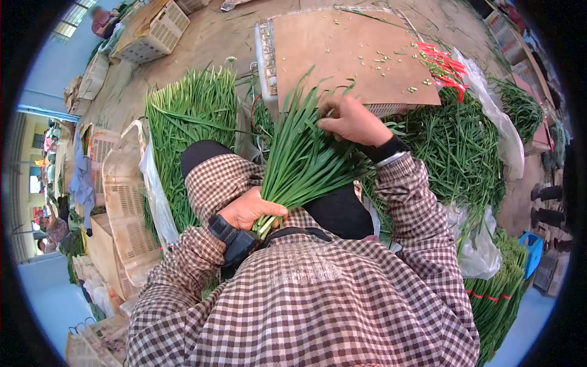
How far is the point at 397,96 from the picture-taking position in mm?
391

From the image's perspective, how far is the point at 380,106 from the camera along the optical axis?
1.862ft

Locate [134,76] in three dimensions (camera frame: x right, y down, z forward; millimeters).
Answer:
(-1385, -976, 975)

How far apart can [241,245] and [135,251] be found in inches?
35.66

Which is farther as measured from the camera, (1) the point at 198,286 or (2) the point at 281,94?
(2) the point at 281,94

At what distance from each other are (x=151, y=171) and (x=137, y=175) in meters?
0.582

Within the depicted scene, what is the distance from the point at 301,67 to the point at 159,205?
571 mm

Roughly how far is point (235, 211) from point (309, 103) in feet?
0.849

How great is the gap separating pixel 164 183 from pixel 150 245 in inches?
23.05

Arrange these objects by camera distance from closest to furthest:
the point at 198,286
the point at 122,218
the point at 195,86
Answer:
the point at 198,286, the point at 195,86, the point at 122,218

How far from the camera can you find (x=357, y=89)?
0.403 m

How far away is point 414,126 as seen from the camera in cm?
54.3

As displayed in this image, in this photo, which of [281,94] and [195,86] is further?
[195,86]

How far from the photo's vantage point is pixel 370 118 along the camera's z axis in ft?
0.819

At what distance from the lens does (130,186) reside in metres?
0.794

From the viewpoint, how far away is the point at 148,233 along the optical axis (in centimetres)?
82.8

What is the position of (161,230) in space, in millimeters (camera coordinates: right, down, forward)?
(-405, 133, 470)

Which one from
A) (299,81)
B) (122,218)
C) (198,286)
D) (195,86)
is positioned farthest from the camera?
(122,218)

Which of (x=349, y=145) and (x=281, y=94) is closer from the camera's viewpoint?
(x=349, y=145)

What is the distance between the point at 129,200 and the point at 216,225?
918mm

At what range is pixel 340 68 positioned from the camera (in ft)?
1.341

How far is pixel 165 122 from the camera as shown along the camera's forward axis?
48.1cm

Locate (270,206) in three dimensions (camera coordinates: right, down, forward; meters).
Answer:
(-0.039, 0.033, 0.330)
